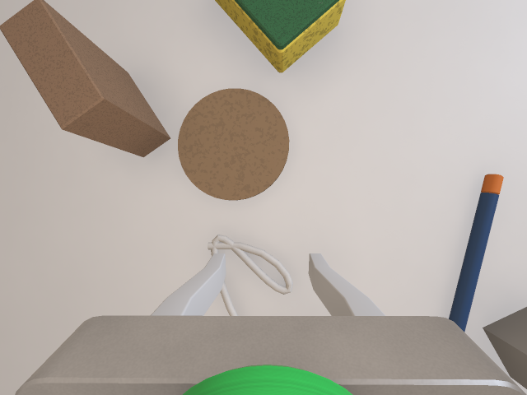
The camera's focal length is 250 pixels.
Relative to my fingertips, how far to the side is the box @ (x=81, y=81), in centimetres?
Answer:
Best guess: 9.5 cm to the left.
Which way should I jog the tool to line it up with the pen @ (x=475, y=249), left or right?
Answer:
Right, no doubt.
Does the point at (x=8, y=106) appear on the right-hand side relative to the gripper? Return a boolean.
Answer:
false
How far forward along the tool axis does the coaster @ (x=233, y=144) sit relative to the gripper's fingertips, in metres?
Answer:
Roughly 0.040 m ahead of the tips.
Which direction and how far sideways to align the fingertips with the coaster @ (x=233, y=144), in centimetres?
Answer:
Estimate: 2.7 cm to the left.
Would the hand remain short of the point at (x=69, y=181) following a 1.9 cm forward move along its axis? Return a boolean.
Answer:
true
